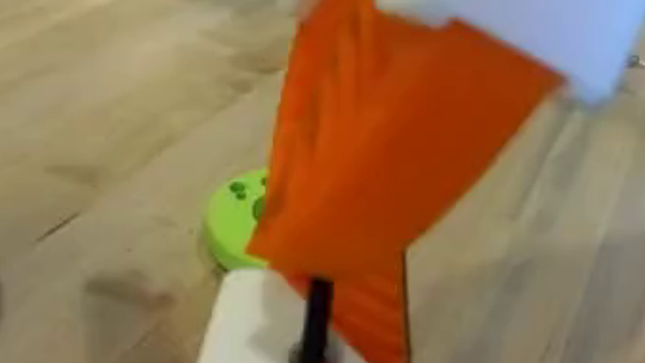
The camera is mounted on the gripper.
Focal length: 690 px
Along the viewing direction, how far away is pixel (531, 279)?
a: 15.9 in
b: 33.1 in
a

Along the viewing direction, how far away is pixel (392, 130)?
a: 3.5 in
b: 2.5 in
a

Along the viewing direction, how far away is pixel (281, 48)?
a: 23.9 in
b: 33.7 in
a

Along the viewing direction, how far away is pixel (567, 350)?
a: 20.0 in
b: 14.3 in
b

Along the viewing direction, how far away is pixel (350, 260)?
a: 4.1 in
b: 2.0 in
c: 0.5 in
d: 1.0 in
a

